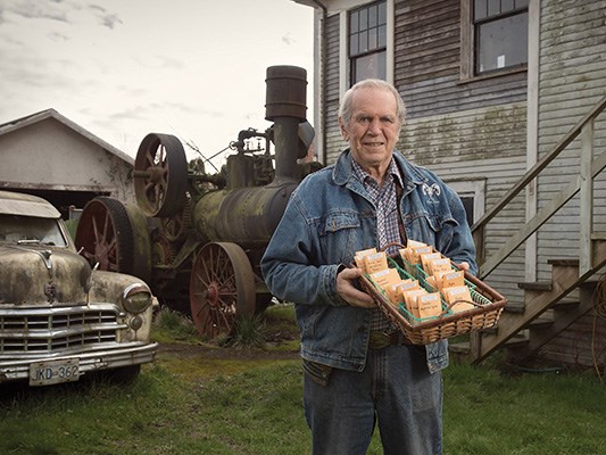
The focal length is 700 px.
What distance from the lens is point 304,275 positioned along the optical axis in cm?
248

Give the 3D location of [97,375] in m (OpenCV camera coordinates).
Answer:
(-1.82, 1.31, 6.21)

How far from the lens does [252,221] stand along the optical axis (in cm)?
956

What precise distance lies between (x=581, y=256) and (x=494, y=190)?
2.82 metres

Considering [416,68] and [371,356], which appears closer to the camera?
[371,356]

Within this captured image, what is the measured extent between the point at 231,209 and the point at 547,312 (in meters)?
4.48

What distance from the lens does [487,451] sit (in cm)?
486

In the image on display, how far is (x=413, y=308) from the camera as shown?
2308 millimetres

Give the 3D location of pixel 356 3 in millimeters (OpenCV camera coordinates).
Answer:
(836, -3498, 11024)

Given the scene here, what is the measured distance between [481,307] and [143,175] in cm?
939

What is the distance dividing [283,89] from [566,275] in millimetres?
4865

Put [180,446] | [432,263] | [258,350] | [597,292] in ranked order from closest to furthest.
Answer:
1. [432,263]
2. [180,446]
3. [597,292]
4. [258,350]

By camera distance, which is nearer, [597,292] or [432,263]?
[432,263]

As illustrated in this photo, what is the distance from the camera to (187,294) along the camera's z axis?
1187 centimetres

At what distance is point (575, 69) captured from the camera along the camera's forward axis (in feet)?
26.9

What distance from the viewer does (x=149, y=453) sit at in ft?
15.9

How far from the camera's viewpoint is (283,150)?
987 cm

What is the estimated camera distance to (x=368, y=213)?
103 inches

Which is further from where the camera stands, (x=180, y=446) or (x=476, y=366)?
(x=476, y=366)

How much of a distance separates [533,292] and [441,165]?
10.8 feet

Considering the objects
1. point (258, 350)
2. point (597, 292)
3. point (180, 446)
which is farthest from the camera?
point (258, 350)

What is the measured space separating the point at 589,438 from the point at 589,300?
251cm

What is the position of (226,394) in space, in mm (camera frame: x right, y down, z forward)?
(-698, 1526, 6439)
